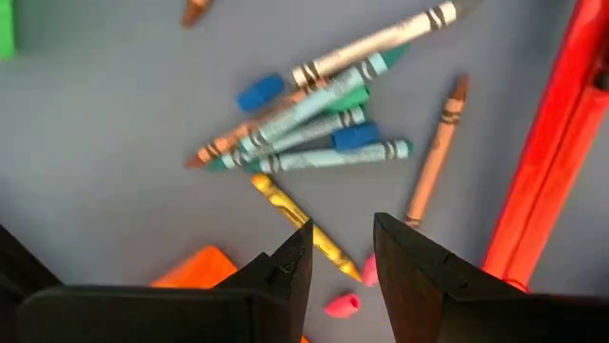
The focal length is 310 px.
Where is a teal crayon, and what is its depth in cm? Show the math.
Position in the image: (394, 149)
Opposite edges: (244, 166), (411, 148)
Size in pixels = √((411 - 244)² + (166 - 148)²) = 168 px
Physical size ≈ 8.8 cm
Depth = focal length × physical size / size in pixels = 310 × 8.8 / 168 = 16.2 cm
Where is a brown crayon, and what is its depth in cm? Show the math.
Position in the image: (223, 144)
Opposite edges: (187, 166), (325, 82)
Size in pixels = √((325 - 187)² + (166 - 82)²) = 162 px
Physical size ≈ 8.7 cm
Depth = focal length × physical size / size in pixels = 310 × 8.7 / 162 = 16.6 cm
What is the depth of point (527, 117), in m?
0.156
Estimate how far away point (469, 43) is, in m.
0.145
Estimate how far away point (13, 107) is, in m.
0.166
